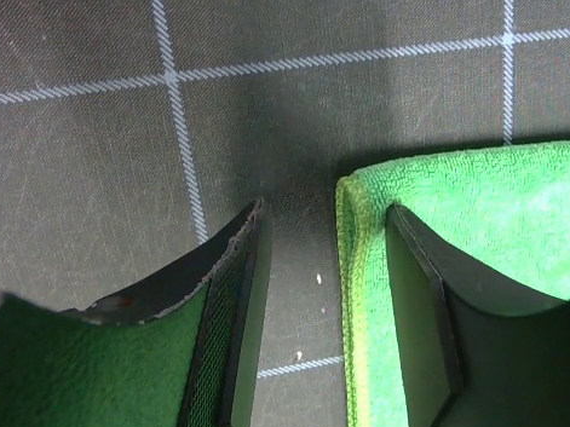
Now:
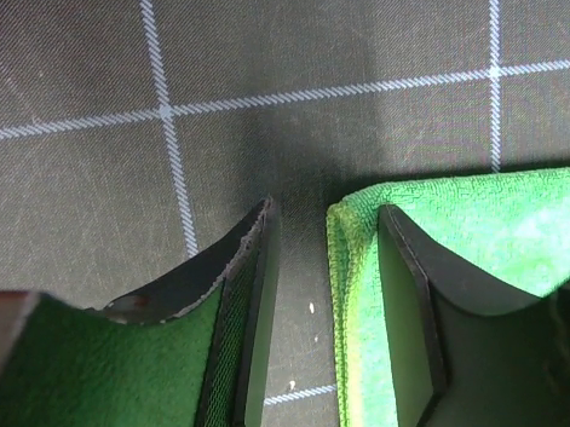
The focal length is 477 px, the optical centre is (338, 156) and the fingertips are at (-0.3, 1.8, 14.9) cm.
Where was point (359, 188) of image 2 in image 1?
[371, 162]
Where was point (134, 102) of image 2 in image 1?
[139, 67]
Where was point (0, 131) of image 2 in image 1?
[4, 95]
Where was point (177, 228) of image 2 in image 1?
[183, 196]
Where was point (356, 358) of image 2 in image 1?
[363, 329]
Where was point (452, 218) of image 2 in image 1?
[467, 192]
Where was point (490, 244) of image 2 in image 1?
[503, 218]
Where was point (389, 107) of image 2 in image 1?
[399, 74]
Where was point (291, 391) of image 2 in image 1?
[298, 361]
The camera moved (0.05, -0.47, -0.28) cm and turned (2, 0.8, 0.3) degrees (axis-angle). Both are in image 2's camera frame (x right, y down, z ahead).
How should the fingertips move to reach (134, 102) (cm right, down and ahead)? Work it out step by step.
Same point in image 1: (139, 67)
Lens distortion: small
Corrected for the turn = (139, 67) rotated by (-2, -0.8, -0.3) degrees = (132, 85)
Disparity in y = 85 - 102 = -17 px
Pixels from centre = 85 - 156 = -71 px
Depth = (focal length × move down - pixels from centre × move ahead) / disparity = (477 × (-0.47) - (-71) × (-0.28)) / (-17) = (-224.19 - 19.88) / (-17) = -244.07 / (-17) = 14.4 cm
Right of the camera = (x - centre x) × depth / focal length = (134 - 338) × 14.4 / 477 = -6.2 cm
Down from the camera = (y - centre y) × depth / focal length = (102 - 156) × 14.4 / 477 = -1.6 cm
From the fingertips = (right, down, depth) - fingertips = (-6.2, -1.6, 14.4) - (-0.3, 1.8, 14.9) = (-5.9, -3.4, -0.5) cm
Between the fingers? no
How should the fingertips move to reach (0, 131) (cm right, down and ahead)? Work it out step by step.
Same point in image 1: (4, 95)
Lens distortion: small
Corrected for the turn = (4, 95) rotated by (-2, -0.8, -0.3) degrees = (-5, 113)
Disparity in y = 113 - 131 = -18 px
Pixels from centre = 113 - 156 = -43 px
Depth = (focal length × move down - pixels from centre × move ahead) / disparity = (477 × (-0.47) - (-43) × (-0.28)) / (-18) = (-224.19 - 12.04) / (-18) = -236.23 / (-18) = 13.1 cm
Right of the camera = (x - centre x) × depth / focal length = (0 - 338) × 13.1 / 477 = -9.3 cm
Down from the camera = (y - centre y) × depth / focal length = (131 - 156) × 13.1 / 477 = -0.7 cm
From the fingertips = (right, down, depth) - fingertips = (-9.3, -0.7, 13.1) - (-0.3, 1.8, 14.9) = (-9.0, -2.5, -1.8) cm
Between the fingers? no
